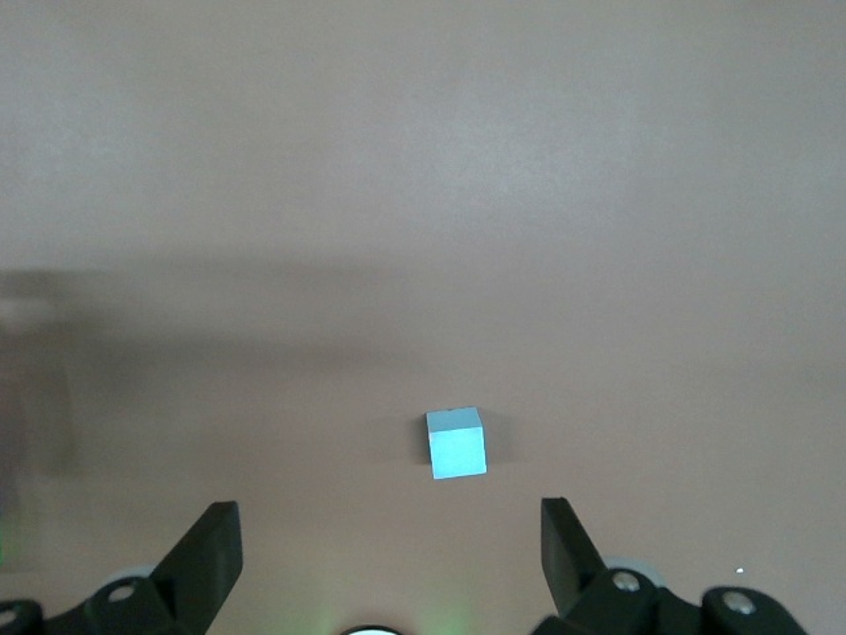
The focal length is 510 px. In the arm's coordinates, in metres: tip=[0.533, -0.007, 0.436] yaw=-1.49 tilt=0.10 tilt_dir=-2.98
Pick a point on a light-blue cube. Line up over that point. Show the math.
Light-blue cube: pixel (456, 433)
Where the gripper would land: (409, 290)
Offset right in the image ≈ 0.050 m
Offset up in the image ≈ -0.158 m
Image right, in the arm's axes = (cos(yaw), sin(yaw)) = (cos(-1.49), sin(-1.49)) = (0.081, -0.997)
Image up, in the arm's axes = (-sin(yaw), cos(yaw)) = (0.997, 0.081)
Move = offset right * image right + offset up * image up = 0.050 * (0.081, -0.997) + (-0.158) * (0.997, 0.081) = (-0.153, -0.063) m
Goal = tip + move = (0.533, -0.007) + (-0.153, -0.063) = (0.380, -0.070) m
Length of the move = sqrt((-0.153)^2 + (-0.063)^2) = 0.165 m
Lined up before the move (within 0.02 m)? 0.165 >= 0.02, so no
